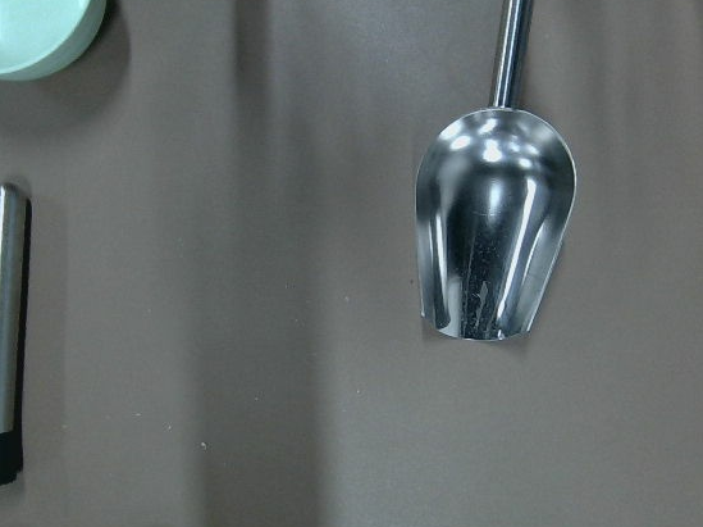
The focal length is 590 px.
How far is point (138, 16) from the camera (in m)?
0.426
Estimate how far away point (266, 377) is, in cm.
40.6
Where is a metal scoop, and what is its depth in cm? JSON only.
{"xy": [496, 175], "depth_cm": 36.7}
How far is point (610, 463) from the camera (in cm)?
38.4
